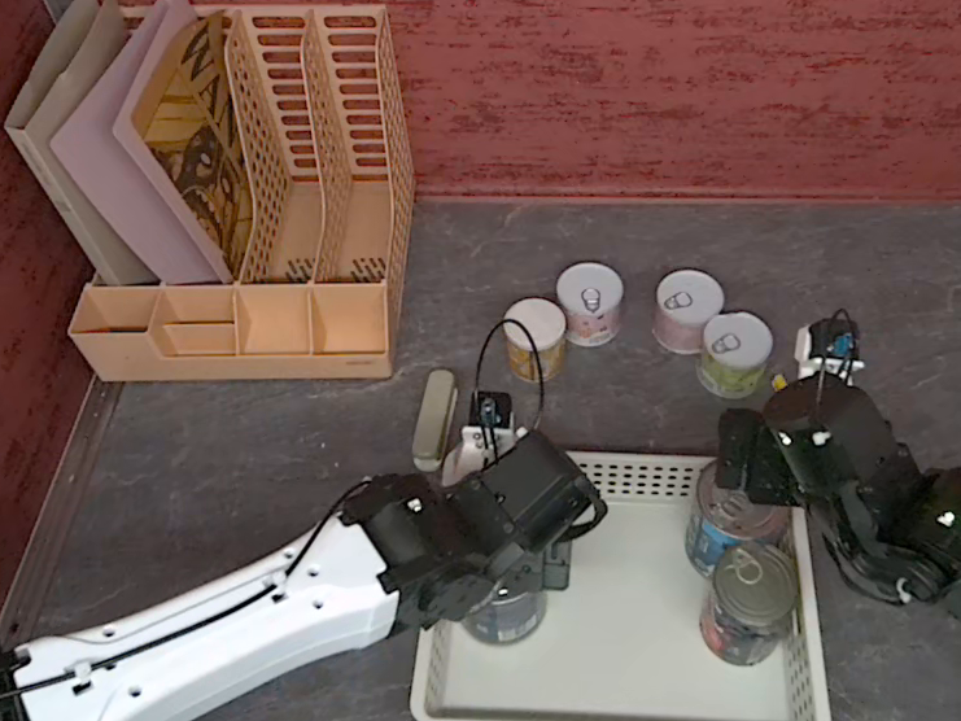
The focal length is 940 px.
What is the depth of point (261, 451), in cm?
100.0
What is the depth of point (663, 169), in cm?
123.9
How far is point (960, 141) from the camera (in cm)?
119.6
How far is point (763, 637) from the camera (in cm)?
80.3
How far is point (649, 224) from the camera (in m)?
1.22
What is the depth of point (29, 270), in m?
0.97
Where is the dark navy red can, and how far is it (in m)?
(754, 606), 0.792 m
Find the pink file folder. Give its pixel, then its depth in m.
(87, 138), 0.900 m
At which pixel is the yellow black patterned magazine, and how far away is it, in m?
(192, 119), 1.008 m
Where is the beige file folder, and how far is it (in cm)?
(95, 35), 96.0 cm
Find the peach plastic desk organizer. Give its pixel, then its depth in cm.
(234, 188), 107.8 cm
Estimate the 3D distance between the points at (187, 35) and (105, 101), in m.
0.13
